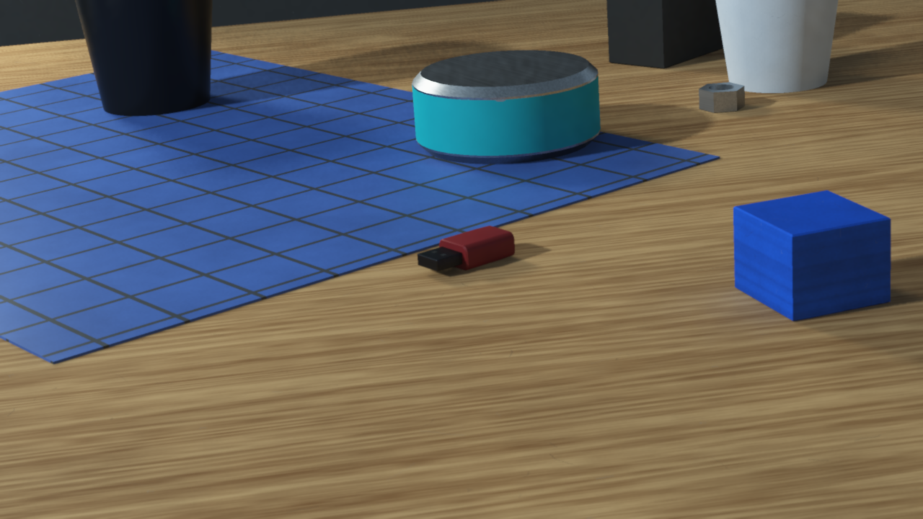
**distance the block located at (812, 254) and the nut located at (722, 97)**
about 29 cm

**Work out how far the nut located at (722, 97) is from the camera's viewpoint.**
about 90 cm

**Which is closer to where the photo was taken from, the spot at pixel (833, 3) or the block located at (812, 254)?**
the block located at (812, 254)

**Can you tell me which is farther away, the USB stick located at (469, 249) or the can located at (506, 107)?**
the can

